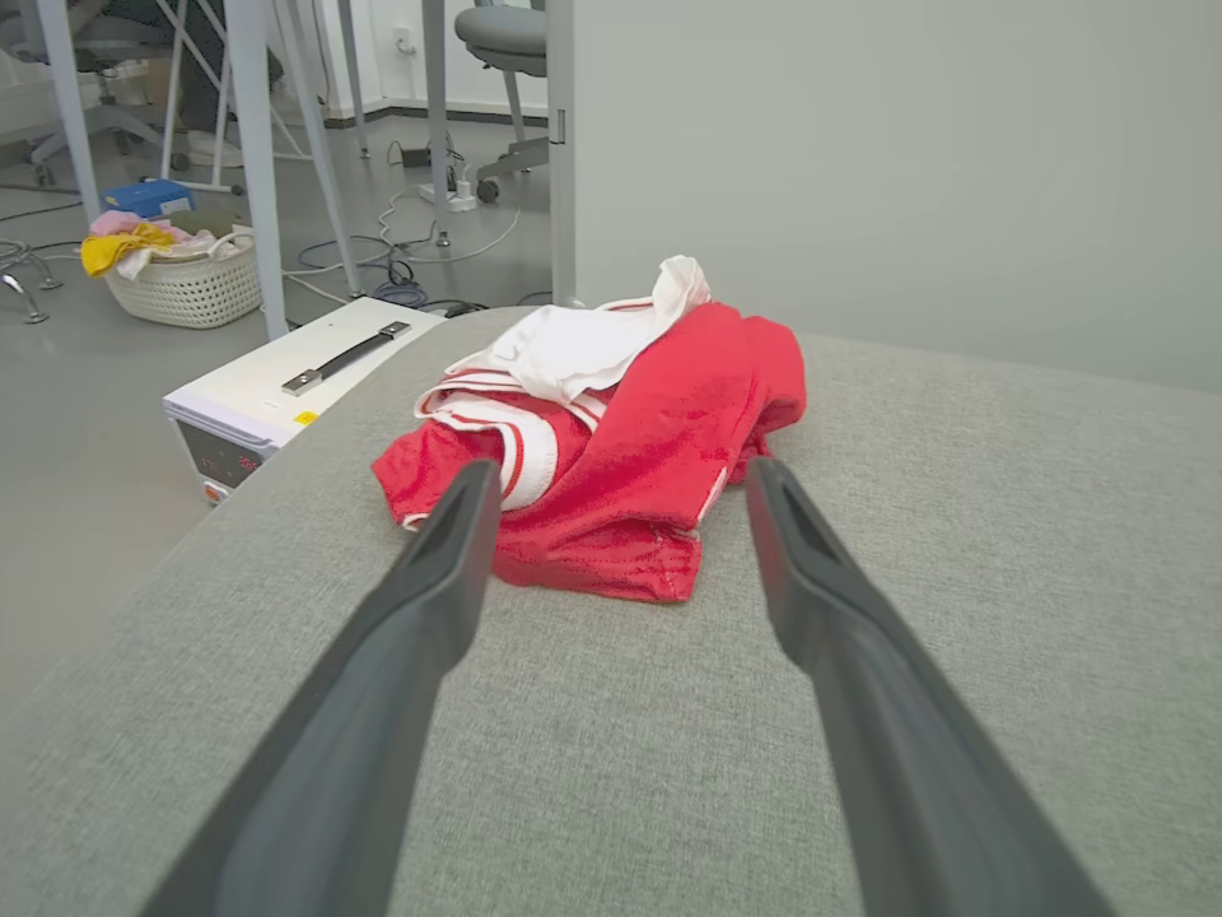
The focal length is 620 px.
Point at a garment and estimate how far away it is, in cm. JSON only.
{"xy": [629, 451], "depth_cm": 25.5}
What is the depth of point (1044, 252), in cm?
58.3
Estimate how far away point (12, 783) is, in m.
0.209
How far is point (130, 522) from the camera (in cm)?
82.5
